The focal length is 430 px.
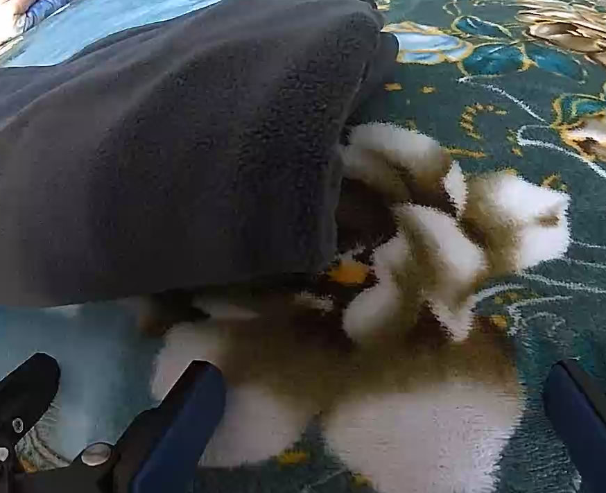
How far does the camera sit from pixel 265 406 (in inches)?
4.20

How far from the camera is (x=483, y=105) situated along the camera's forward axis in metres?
0.18

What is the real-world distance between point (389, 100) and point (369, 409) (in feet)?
0.47

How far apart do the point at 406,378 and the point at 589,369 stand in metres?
0.05

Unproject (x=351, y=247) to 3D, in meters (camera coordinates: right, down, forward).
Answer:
(0.015, 0.000, 0.135)

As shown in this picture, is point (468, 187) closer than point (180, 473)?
No

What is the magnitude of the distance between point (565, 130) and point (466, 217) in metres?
0.08

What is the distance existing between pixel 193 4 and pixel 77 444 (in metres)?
0.44

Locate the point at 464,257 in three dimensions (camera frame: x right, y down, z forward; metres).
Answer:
(0.050, 0.003, 0.124)

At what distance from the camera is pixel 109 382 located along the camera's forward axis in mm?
121

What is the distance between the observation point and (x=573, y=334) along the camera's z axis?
3.89 inches

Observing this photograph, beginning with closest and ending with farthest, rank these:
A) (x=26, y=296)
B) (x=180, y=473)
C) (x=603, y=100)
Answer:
1. (x=180, y=473)
2. (x=26, y=296)
3. (x=603, y=100)

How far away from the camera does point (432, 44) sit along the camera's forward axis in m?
0.23

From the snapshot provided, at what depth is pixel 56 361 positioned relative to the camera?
130 mm

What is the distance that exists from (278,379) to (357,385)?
0.071 ft

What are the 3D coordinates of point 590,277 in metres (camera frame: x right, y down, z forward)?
(0.087, 0.010, 0.108)

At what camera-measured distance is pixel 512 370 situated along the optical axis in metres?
0.10

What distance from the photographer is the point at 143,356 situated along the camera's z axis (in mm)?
124

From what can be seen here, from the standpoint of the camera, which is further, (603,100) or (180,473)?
(603,100)

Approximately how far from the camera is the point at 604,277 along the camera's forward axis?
0.352 feet

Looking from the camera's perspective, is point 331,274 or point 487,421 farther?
point 331,274

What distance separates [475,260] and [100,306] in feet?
0.43

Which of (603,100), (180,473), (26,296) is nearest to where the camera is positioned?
(180,473)
